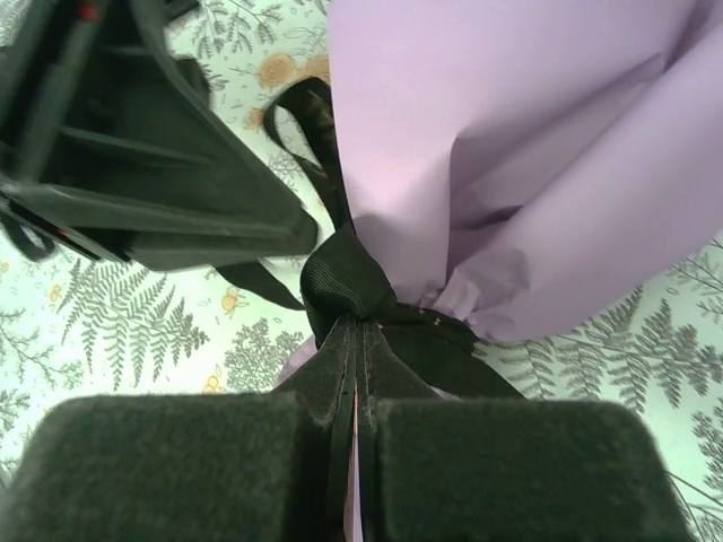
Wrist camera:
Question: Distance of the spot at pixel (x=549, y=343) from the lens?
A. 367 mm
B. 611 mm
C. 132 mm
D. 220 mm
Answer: D

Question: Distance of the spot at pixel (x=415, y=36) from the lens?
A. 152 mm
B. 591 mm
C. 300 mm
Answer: A

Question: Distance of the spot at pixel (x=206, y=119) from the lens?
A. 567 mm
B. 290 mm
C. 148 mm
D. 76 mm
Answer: C

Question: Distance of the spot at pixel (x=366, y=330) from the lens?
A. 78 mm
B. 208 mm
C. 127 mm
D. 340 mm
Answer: C

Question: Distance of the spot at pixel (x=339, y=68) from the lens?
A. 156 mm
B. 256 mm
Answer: A

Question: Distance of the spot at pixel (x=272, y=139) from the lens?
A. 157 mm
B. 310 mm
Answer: B

